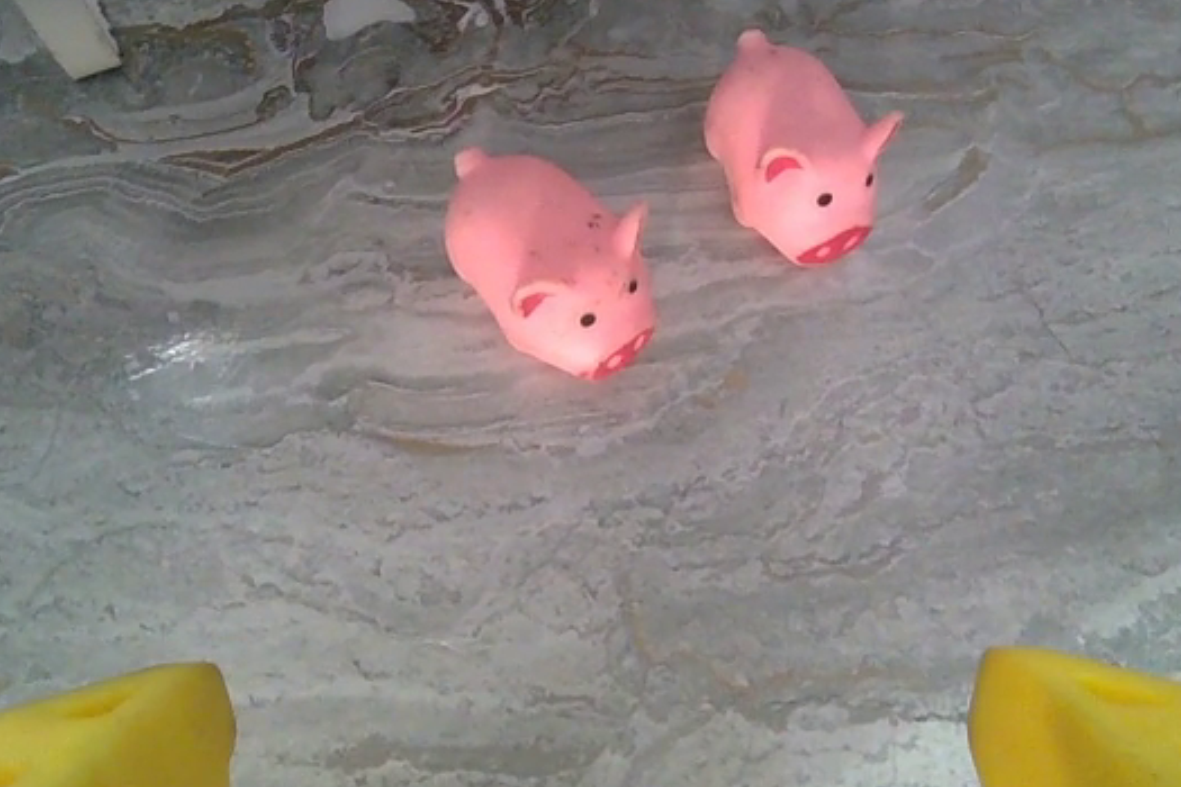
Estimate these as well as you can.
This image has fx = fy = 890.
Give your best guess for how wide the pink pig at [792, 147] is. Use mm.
40 millimeters
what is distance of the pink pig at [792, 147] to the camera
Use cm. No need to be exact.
18 centimeters
